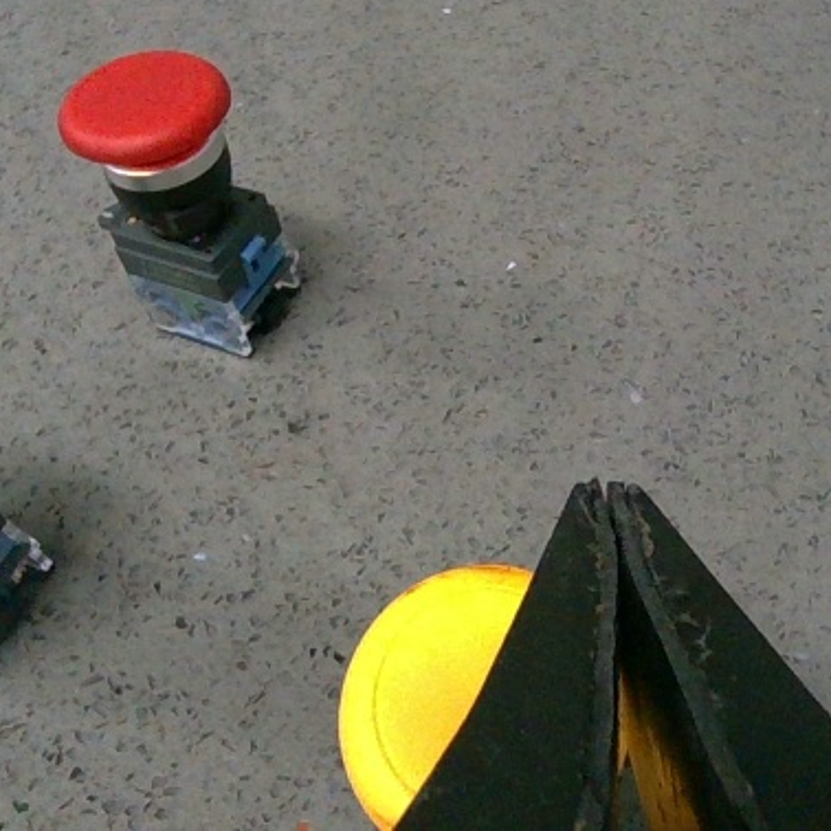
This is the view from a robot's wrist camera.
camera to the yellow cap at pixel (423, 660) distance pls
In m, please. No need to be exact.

0.12 metres.

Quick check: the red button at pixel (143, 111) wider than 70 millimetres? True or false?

False.

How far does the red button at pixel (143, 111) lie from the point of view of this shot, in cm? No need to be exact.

20 centimetres.

